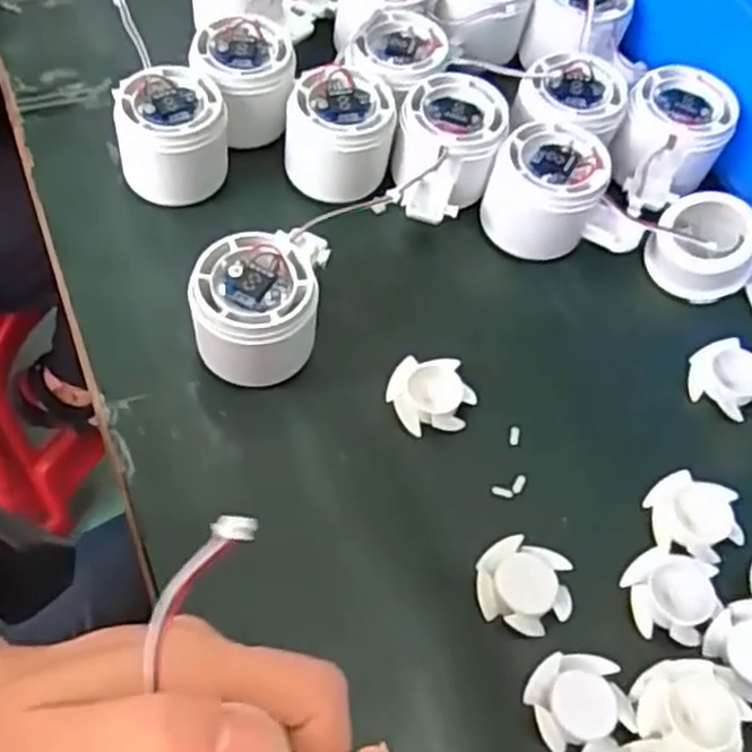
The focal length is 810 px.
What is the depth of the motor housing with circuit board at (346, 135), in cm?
45.4
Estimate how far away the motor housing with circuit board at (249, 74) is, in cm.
46.9
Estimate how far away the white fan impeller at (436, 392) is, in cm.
39.8
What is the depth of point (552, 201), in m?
0.41
